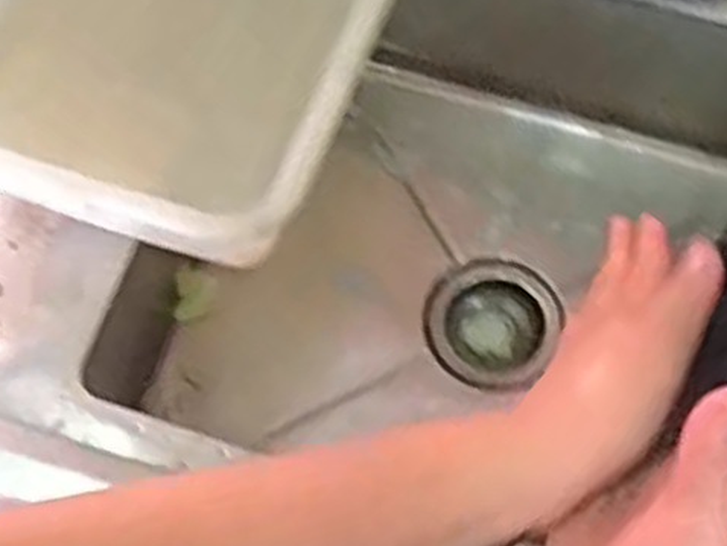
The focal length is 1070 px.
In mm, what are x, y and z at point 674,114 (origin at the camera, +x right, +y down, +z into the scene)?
(263, -135, 918)

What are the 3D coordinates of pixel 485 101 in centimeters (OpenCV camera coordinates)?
(10.5, -14.9, 92.5)

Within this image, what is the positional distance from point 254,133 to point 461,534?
35.5 centimetres

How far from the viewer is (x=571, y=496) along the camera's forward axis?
0.404 m

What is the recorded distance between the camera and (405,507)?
0.374 meters

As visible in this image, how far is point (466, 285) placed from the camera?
878mm

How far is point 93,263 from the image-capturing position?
679 mm

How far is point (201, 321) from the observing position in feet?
2.782

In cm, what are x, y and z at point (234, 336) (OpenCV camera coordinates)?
(-10.4, 5.1, 85.4)

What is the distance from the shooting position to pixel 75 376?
0.654 m

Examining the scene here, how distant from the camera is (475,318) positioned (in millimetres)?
875

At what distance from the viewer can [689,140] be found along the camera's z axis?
3.045 ft

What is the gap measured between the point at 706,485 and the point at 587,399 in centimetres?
5.3

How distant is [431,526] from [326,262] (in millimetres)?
518

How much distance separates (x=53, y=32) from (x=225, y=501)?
1.483 feet

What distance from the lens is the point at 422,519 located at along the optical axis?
0.377 metres
